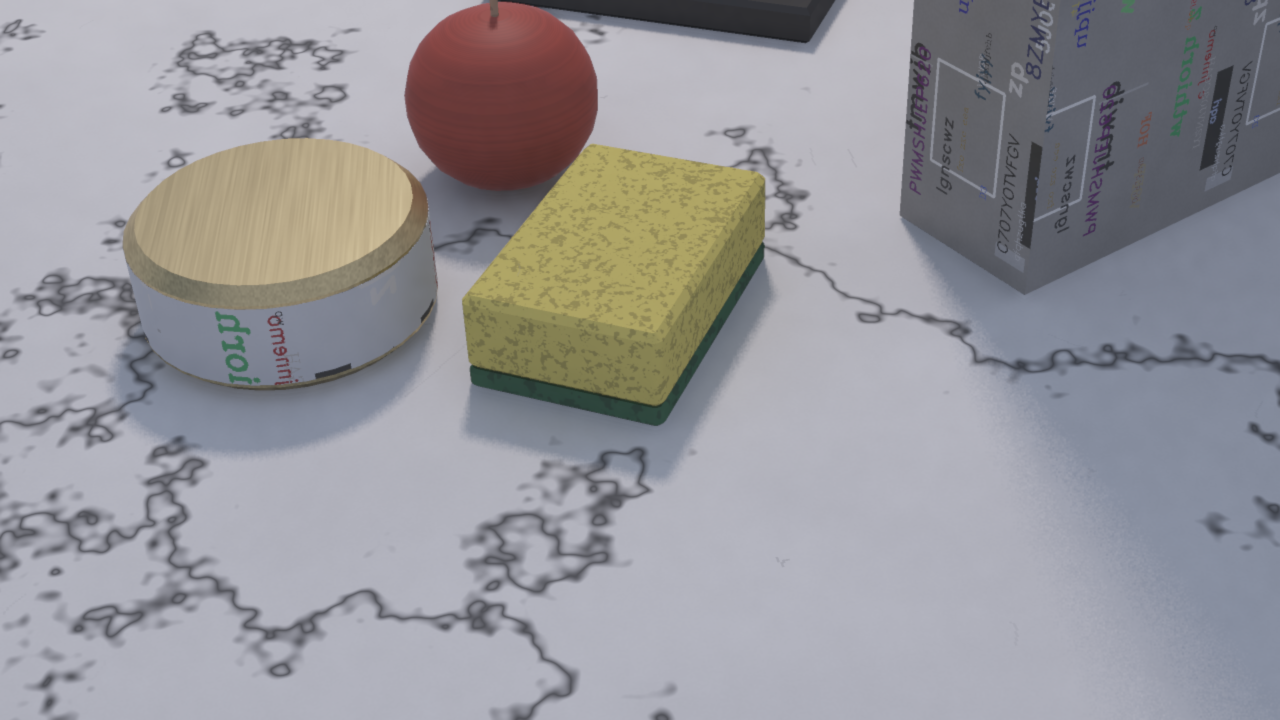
Depth of the sponge located at <617, 283> from the viewer? Reply in plain English. Answer: About 465 millimetres.
Depth of the can located at <282, 263> from the viewer? Reply in plain English. Answer: About 468 millimetres.
Depth of the spot at <593, 207> from the viewer? Reply in plain English. Answer: About 496 millimetres.
Depth of the spot at <893, 471> from the viewer? Reply in plain English. Answer: About 446 millimetres.
